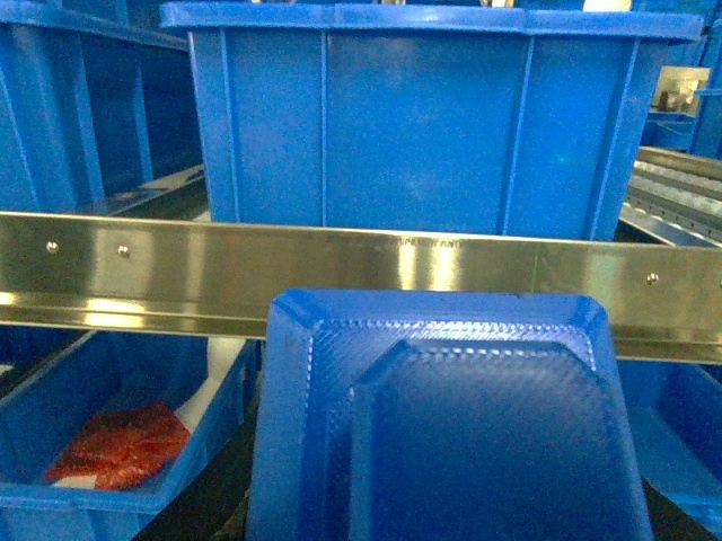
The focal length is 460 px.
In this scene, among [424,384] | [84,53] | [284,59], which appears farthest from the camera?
[84,53]

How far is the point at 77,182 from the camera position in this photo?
0.37 m

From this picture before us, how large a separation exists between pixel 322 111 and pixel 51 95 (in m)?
0.21

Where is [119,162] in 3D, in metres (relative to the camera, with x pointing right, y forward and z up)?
(-0.234, 0.422, 0.111)

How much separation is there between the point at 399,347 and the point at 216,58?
0.31m

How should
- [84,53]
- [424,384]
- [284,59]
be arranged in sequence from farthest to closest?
1. [84,53]
2. [284,59]
3. [424,384]

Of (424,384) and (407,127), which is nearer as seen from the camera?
(424,384)

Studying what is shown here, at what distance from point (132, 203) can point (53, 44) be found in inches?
4.94

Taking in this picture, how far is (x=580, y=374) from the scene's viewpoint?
2.57 inches

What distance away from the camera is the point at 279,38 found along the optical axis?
302 mm

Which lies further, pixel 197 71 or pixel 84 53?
pixel 84 53

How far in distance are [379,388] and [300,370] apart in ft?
0.05

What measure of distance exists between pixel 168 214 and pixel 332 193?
0.18 metres

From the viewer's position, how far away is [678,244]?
13.97 inches

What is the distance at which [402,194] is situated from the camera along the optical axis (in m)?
0.34

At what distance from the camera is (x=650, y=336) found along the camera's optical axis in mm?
348

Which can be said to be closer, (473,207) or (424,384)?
(424,384)

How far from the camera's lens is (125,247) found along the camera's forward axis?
32.9cm

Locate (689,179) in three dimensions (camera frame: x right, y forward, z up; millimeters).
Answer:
(615, 878, 198)

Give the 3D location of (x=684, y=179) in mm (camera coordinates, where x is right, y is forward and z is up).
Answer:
(609, 885, 199)

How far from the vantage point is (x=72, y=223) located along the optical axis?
1.049 feet

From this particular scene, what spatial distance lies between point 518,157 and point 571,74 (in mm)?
61

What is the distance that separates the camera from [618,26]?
0.936 feet
